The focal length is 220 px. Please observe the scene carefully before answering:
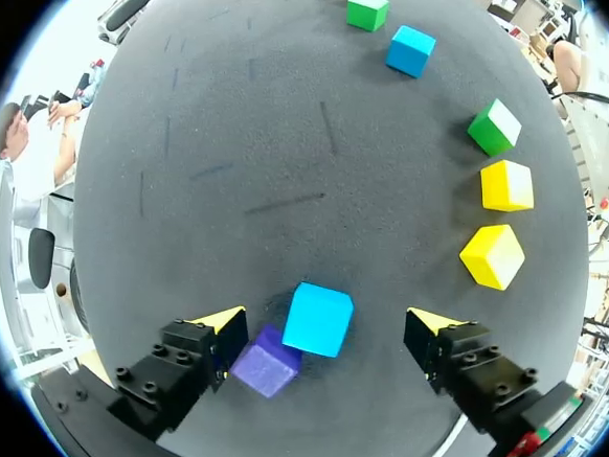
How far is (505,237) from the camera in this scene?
0.298 ft

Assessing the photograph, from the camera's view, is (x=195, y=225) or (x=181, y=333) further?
(x=195, y=225)

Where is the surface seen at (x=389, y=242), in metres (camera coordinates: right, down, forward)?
(0.052, 0.008, 0.129)

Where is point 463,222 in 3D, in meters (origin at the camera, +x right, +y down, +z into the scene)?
(0.108, -0.005, 0.123)

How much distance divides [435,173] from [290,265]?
0.115 meters

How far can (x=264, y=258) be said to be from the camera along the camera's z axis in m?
0.137

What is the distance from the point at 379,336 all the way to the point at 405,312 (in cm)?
2.3

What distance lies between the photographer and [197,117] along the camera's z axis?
151 mm

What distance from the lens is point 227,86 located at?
149 mm

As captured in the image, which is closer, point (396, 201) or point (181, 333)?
point (181, 333)

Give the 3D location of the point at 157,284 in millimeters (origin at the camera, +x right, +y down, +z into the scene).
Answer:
(-121, 45, 147)

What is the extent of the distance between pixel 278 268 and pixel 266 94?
0.418 feet

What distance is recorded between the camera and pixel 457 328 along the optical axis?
62 millimetres

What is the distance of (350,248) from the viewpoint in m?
0.131

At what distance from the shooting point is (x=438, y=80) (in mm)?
129

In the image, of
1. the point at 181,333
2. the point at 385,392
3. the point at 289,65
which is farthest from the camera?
the point at 289,65

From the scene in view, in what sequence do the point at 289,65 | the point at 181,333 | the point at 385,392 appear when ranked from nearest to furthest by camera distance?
the point at 181,333 → the point at 385,392 → the point at 289,65

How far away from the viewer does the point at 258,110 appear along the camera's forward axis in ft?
0.472

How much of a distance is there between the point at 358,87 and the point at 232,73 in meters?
0.108

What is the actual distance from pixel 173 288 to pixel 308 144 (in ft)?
0.476

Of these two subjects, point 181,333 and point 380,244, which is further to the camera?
point 380,244

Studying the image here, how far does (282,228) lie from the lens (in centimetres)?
13.7

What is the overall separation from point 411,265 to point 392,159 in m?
0.070
